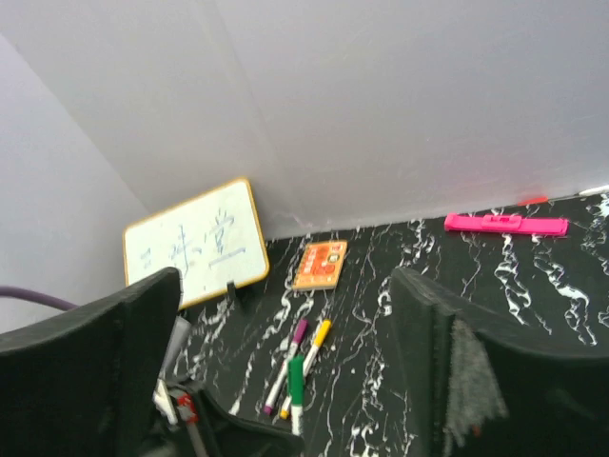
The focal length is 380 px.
Prompt: Which direction, left or right, aligns the end effector with the yellow cap located at 324,328?
Response: right

Prompt: What's the fingertip-to-target distance if the target is the purple-capped pen, in centimeters?
Response: 41.1 centimetres

Prompt: how far forward along the tool axis is the yellow cap located at 324,328 relative to the finger tips
Answer in centimeters.
Response: 14.6 centimetres

